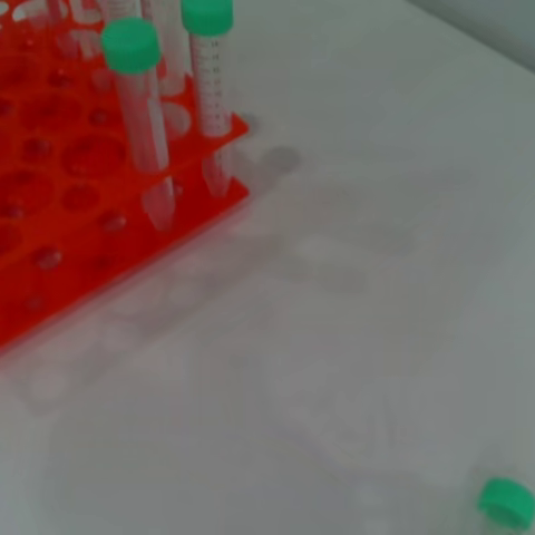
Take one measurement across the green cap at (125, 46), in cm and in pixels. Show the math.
Actual span ≈ 2.0 cm
Edge pixels: (103, 52), (157, 39)
Apparent span = √((157 − 103)² + (52 − 39)²) = 56 px
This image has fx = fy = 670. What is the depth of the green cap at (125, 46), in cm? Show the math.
Depth = focal length × actual span ÷ apparent span = 670 × 2.0 ÷ 56 = 23.9 cm
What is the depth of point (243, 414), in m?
0.30
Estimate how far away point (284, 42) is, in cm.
44.6
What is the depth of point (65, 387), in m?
0.30
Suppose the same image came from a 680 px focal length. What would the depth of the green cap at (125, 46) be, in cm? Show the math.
Depth = focal length × actual span ÷ apparent span = 680 × 2.0 ÷ 56 = 24.3 cm
